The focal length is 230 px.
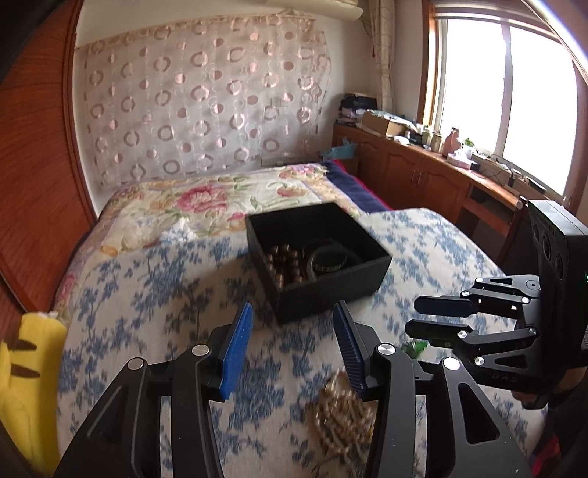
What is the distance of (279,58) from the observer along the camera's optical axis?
1444mm

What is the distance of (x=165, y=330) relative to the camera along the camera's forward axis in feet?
0.659

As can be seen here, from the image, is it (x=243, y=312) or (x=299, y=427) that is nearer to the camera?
(x=243, y=312)

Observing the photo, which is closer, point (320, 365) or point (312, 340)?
point (320, 365)

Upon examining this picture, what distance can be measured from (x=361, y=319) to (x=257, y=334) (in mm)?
110

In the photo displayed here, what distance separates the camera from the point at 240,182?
3.984ft

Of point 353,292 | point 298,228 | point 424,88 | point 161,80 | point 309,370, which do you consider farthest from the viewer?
point 424,88

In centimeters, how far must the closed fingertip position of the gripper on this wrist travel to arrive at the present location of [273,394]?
9.4

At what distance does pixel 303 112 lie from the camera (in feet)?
6.044

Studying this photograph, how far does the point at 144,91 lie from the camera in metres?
1.201

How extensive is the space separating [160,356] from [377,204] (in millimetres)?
1095

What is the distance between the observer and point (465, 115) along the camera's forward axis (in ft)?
3.909

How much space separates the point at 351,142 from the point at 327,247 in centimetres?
193.1

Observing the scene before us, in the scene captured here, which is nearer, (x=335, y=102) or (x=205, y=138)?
(x=205, y=138)

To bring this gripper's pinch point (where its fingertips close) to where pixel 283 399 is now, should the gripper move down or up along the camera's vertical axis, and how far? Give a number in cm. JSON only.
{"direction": "down", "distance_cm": 9.0}

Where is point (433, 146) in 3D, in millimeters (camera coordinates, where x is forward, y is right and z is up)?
(1380, 1085, 809)

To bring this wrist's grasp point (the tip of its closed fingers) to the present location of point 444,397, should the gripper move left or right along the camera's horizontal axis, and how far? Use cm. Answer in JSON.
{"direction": "right", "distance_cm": 4.8}

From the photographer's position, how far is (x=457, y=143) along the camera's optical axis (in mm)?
1144

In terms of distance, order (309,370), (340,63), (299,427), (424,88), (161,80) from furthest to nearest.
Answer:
(340,63), (424,88), (161,80), (309,370), (299,427)

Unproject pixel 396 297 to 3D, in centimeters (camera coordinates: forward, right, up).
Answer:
(25.1, 12.5, -5.7)

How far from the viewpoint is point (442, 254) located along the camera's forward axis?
32.1 centimetres

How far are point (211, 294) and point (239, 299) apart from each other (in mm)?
35

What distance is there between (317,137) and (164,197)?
1588 mm

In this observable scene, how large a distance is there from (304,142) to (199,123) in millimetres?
1008

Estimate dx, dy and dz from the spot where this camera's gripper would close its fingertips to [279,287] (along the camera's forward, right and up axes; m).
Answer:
(0.056, -0.012, 0.004)

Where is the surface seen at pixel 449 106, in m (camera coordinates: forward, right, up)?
(1.305, 1.346, 1.246)

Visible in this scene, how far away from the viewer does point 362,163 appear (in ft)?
5.981
